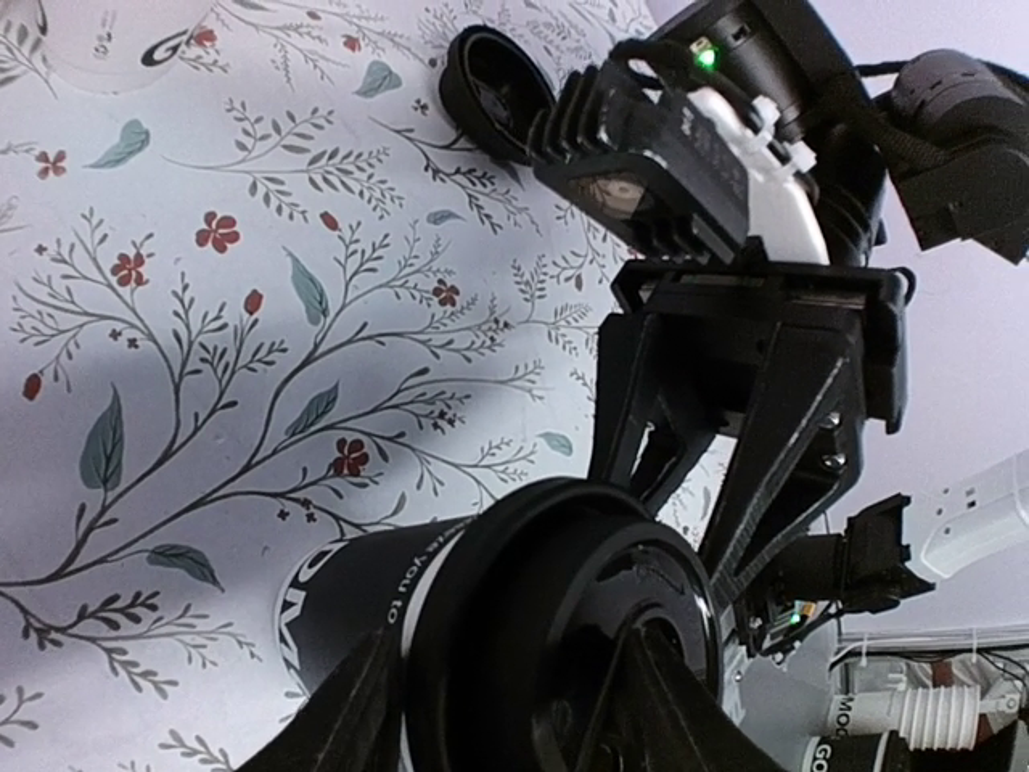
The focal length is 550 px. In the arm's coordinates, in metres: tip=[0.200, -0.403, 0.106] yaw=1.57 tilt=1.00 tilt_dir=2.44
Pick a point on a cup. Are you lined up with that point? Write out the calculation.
Cup: at (105, 47)
Where the gripper would land if lowered straight down: (512, 655)
Gap right in the picture ≈ -0.102 m
Gap up in the picture ≈ 0.159 m
Picture right, in the arm's axes = (cos(yaw), sin(yaw)) = (cos(1.57), sin(1.57)) = (0.001, 1.000)
Picture up, in the arm's axes = (-sin(yaw), cos(yaw)) = (-1.000, 0.001)
Move = gap right × picture right + gap up × picture up = -0.102 × (0.001, 1.000) + 0.159 × (-1.000, 0.001) = (-0.159, -0.102) m
Goal = tip + move = (0.200, -0.403) + (-0.159, -0.102) = (0.041, -0.505) m
Distance to move = √((-0.159)² + (-0.102)²) = 0.189 m
Lined up (within 0.02 m)? 0.189 ≥ 0.02, so no
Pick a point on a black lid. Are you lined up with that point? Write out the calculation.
Black lid: at (494, 89)
Where the gripper would land if lowered straight down: (512, 655)
Gap right in the picture ≈ 0.088 m (measured parallel to the ground, though from here the point appears left of the landing spot)
Gap up in the picture ≈ 0.262 m
Picture right, in the arm's axes = (cos(yaw), sin(yaw)) = (cos(1.57), sin(1.57)) = (0.001, 1.000)
Picture up, in the arm's axes = (-sin(yaw), cos(yaw)) = (-1.000, 0.001)
Move = gap right × picture right + gap up × picture up = 0.088 × (0.001, 1.000) + 0.262 × (-1.000, 0.001) = (-0.262, 0.088) m
Goal = tip + move = (0.200, -0.403) + (-0.262, 0.088) = (-0.062, -0.315) m
Distance to move = √((-0.262)² + 0.088²) = 0.276 m
Lined up (within 0.02 m)? 0.276 ≥ 0.02, so no
